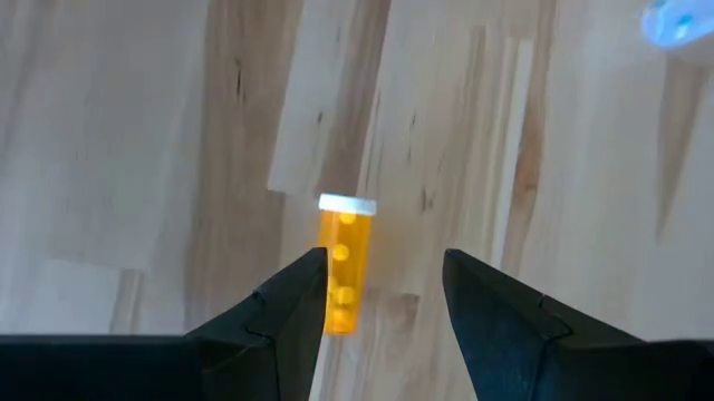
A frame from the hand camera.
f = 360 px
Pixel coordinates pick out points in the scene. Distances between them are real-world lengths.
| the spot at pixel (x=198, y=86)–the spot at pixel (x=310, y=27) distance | 6.4 centimeters |
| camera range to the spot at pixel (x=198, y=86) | 17.5 centimeters |
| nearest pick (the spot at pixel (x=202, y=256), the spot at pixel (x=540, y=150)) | the spot at pixel (x=202, y=256) |
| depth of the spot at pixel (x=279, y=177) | 18.2 centimeters |
